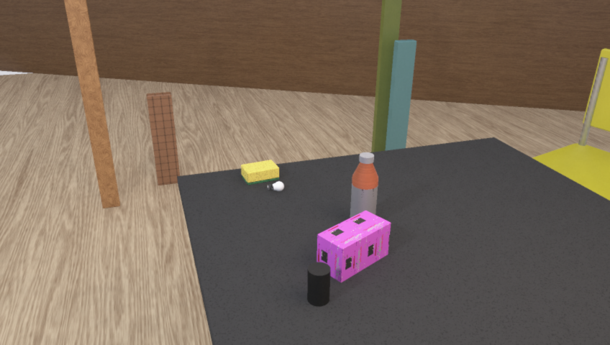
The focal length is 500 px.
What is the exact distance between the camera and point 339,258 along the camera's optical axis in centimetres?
89.5

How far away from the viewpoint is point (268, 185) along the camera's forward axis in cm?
122.5

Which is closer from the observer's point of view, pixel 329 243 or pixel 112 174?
pixel 329 243

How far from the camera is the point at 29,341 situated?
5.469 ft

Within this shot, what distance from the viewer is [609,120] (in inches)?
77.15

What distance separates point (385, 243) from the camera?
0.975 metres

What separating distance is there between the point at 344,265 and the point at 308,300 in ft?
0.306

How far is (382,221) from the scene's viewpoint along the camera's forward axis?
0.968m

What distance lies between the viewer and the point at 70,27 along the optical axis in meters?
2.108

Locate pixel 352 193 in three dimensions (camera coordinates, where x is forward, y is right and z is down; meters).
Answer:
(1.064, 0.100, 0.045)

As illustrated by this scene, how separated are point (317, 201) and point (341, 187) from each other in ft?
0.312

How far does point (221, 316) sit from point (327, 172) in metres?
0.596

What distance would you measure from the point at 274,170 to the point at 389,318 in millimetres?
558

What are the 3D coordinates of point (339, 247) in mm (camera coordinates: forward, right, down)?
(887, 60, 133)

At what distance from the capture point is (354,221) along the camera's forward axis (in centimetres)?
96.4

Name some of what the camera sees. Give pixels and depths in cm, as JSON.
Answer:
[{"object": "box", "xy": [353, 244], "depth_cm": 89.9}, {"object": "sponge", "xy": [260, 172], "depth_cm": 126.4}, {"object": "cylinder", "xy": [319, 284], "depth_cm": 83.3}, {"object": "bottle", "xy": [364, 186], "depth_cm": 103.4}]

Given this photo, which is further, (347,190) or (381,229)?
(347,190)

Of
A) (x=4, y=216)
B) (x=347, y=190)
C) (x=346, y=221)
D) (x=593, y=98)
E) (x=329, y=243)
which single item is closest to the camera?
(x=329, y=243)
